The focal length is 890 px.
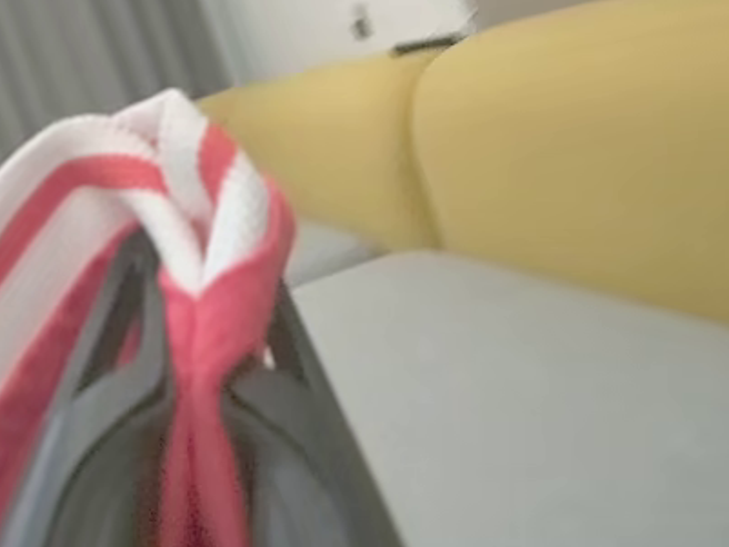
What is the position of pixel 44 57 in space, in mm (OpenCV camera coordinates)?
(-1256, -857, 3323)

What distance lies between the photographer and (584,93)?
1202 millimetres

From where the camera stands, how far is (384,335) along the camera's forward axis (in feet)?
4.048

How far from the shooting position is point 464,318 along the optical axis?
1.221 m

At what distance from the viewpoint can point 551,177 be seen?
132.0cm

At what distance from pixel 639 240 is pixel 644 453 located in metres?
0.443

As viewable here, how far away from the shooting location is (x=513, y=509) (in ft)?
2.544

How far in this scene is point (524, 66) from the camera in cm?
133.6

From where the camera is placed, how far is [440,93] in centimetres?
155.5

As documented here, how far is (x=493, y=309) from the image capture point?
1.225 m

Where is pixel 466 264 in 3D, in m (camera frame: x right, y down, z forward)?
(0.159, -0.018, 1.494)

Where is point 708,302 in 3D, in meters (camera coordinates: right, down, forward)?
(0.389, 0.029, 1.123)

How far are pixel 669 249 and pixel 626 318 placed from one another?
4.28 inches

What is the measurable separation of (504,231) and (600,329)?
41.9 centimetres

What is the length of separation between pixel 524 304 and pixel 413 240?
1.845ft

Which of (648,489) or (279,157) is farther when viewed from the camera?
(279,157)

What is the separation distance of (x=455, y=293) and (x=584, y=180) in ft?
0.782

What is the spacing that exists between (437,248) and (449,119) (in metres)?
0.304

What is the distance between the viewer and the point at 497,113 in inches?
54.79
